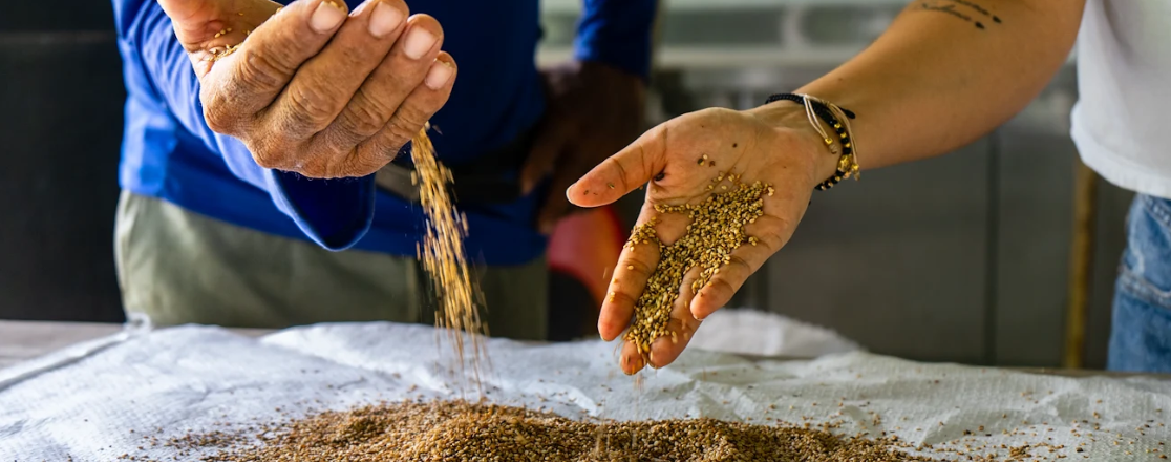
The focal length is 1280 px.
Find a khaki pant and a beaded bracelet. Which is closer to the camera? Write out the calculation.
Khaki pant: pixel (291, 279), depth ≈ 100.2 cm
Beaded bracelet: pixel (838, 127), depth ≈ 78.1 cm
Compare the depths: 78.1 < 100.2
Answer: beaded bracelet
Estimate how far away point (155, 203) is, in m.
0.972
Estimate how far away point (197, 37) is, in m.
0.669
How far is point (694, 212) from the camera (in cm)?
77.4
